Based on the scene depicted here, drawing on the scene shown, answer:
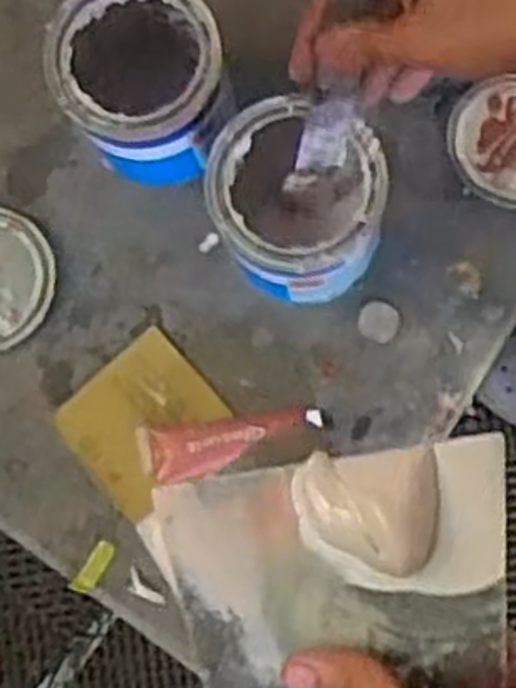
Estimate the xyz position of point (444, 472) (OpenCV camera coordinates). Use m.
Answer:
(0.075, 0.051, 0.451)

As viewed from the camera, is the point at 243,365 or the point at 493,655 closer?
the point at 493,655

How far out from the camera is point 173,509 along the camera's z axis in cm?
48.1

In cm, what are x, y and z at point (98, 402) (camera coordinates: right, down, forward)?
(-10.5, 3.7, 75.4)

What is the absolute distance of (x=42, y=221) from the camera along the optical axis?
0.78 meters

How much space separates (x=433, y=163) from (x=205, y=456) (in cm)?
26.4

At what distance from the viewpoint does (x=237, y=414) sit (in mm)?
756

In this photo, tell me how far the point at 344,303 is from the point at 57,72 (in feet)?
0.81

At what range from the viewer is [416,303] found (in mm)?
759

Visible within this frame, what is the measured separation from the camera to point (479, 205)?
2.481 ft

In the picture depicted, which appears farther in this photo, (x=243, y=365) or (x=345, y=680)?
(x=243, y=365)

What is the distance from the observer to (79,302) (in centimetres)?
76.8

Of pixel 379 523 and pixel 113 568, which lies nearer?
pixel 379 523

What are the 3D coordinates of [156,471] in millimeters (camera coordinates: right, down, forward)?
(-65, 81, 747)

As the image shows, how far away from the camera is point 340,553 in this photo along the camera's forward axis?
1.493 feet

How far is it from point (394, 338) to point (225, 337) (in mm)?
114

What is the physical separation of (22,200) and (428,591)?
447mm

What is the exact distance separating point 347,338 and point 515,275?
4.86 inches

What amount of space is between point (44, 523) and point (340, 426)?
20.3 cm

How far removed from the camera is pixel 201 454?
73.8 centimetres

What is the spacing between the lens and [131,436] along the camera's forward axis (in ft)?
2.48
